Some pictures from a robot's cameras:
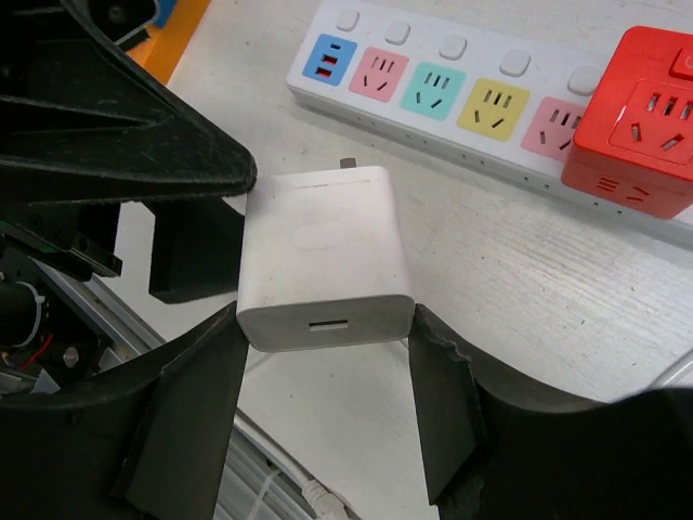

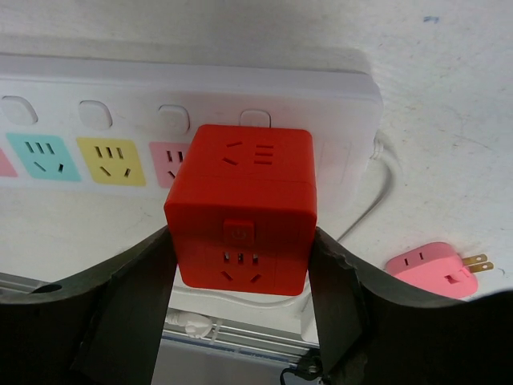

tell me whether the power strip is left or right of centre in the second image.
left
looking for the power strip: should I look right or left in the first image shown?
right
